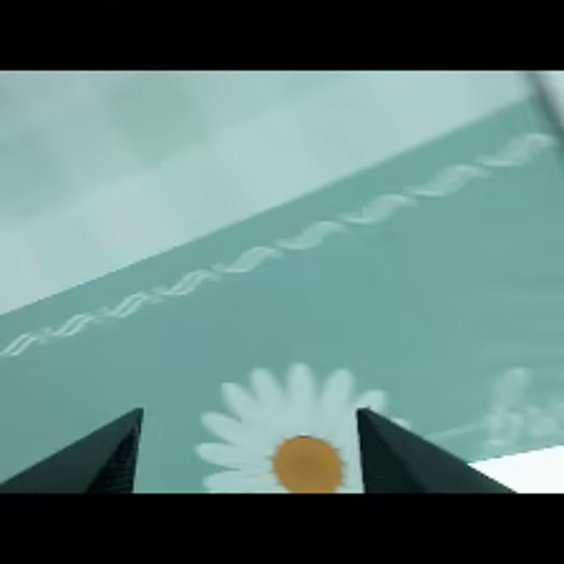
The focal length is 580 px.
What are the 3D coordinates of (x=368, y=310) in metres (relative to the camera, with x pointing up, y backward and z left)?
(0.002, -0.292, -0.063)

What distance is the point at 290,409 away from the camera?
30.6 centimetres

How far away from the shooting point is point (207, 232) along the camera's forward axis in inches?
11.53

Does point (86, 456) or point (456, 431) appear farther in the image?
point (456, 431)

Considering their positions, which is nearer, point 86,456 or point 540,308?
point 86,456

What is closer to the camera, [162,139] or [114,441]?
[114,441]

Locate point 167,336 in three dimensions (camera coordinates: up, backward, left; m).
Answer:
(-0.012, -0.306, 0.041)

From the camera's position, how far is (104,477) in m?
0.156

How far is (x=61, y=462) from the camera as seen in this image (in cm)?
14.7

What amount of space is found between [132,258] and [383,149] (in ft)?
0.447

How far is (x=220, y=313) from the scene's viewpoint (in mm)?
300

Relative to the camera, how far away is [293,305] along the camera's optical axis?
0.970 ft

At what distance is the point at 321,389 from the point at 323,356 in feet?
0.058

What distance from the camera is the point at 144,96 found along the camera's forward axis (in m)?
0.282

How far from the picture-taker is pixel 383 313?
291 millimetres

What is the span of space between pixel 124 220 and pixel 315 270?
0.101 m

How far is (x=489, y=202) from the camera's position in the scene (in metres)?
0.276

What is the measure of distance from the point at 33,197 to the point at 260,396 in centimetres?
15.6

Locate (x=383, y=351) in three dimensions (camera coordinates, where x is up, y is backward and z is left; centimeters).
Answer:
(-1.9, -29.5, -7.1)

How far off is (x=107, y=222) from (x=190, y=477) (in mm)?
147

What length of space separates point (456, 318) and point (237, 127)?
14.4 centimetres
